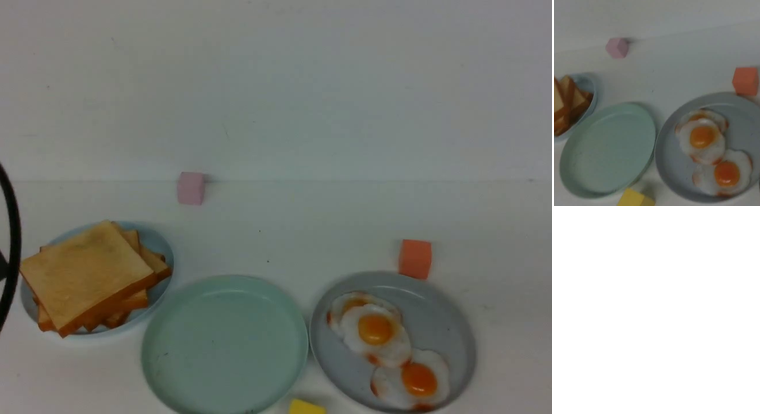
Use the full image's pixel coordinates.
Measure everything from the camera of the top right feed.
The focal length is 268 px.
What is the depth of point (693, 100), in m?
0.461
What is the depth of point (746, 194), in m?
0.362
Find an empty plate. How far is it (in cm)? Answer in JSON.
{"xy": [608, 146], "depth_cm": 48.5}
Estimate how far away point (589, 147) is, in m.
0.497
